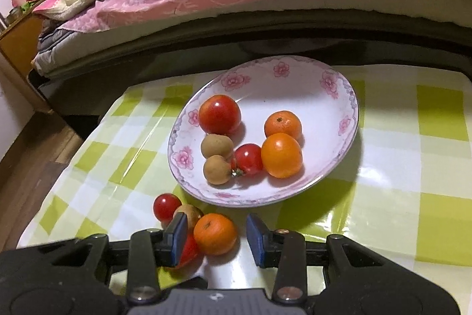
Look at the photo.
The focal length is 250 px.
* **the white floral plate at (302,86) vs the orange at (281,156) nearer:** the orange
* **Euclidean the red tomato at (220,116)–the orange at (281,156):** 3.1 in
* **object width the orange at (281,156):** 1.3 in
